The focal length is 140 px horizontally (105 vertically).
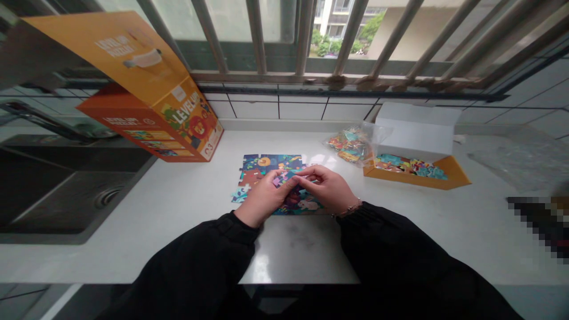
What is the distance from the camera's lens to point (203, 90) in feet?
1.311

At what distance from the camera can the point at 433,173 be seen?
0.381 m

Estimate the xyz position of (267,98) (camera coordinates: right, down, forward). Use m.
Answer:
(-0.065, -0.249, 0.427)

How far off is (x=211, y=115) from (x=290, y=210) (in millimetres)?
435

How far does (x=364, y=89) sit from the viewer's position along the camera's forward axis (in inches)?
15.94

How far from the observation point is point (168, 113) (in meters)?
0.278

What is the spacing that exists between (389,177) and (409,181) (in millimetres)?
56

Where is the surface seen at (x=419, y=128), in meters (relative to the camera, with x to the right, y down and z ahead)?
(0.387, -0.127, 0.423)

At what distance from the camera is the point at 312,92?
0.411 metres

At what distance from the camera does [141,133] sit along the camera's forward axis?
306mm

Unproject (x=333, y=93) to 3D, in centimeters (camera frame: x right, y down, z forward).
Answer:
(12.9, -25.9, 41.4)

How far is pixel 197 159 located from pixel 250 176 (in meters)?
0.172

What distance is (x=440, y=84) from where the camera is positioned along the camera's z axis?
0.386 m

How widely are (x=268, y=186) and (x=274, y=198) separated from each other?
34 millimetres

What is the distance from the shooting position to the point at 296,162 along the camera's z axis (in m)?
0.436

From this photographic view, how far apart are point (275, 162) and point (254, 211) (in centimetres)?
21.7

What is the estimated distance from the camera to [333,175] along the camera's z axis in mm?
287

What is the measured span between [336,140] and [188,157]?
455 mm
